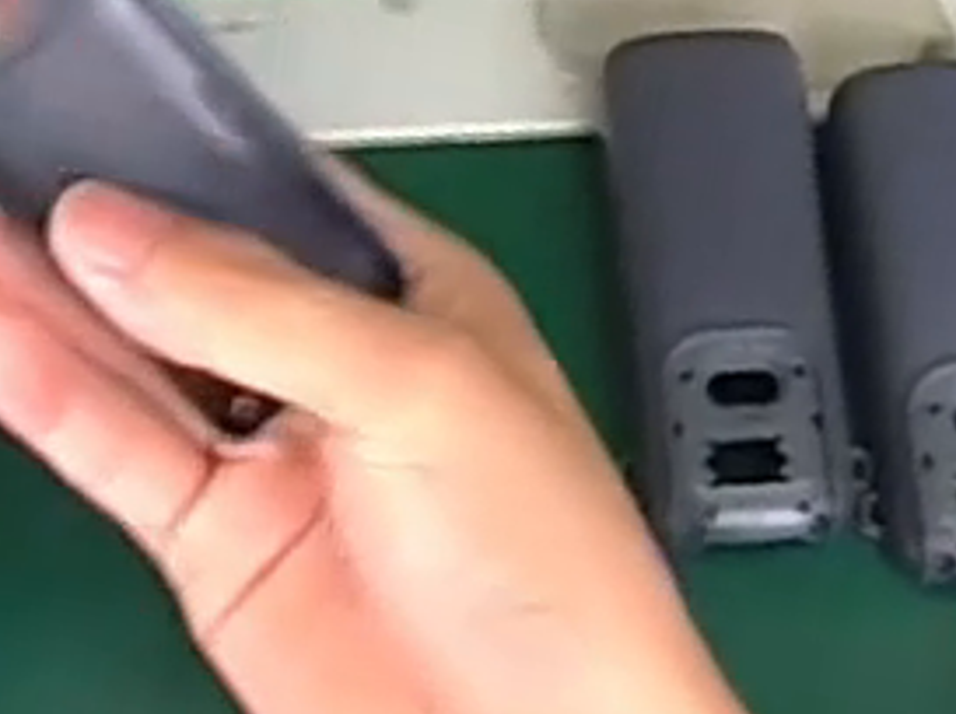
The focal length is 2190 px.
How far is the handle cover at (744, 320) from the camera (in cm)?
43.2
